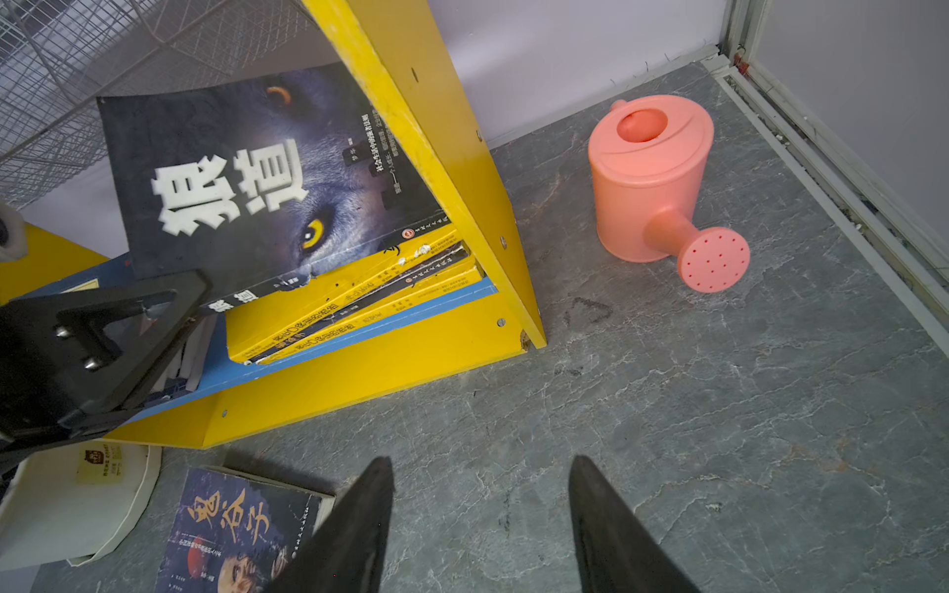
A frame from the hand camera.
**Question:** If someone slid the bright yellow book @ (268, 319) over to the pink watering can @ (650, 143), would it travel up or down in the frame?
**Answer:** up

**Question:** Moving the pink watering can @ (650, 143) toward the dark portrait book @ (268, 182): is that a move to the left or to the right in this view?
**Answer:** left

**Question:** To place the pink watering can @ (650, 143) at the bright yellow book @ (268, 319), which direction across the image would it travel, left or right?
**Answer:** left

